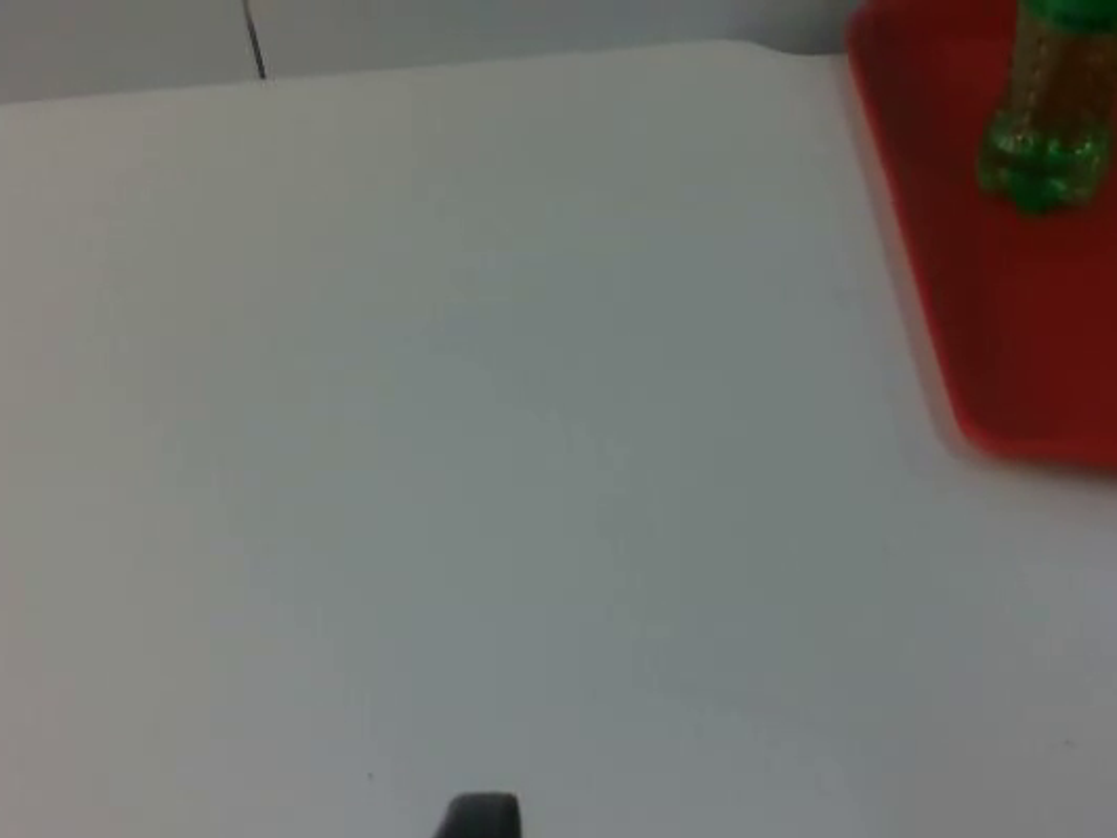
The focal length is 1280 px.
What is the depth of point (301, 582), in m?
0.497
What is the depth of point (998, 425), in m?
0.532
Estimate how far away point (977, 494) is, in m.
0.514
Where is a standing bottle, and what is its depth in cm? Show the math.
Pixel: (1055, 108)
Edge pixels: (1007, 84), (1116, 114)
Apparent span = √((1116 - 1007)² + (114 - 84)²) = 113 px
Physical span ≈ 5.1 cm
Distance = focal length · physical span / apparent span = 1280 · 5.1 / 113 = 57.8 cm
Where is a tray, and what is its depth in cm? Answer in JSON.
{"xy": [1071, 358], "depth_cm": 56.2}
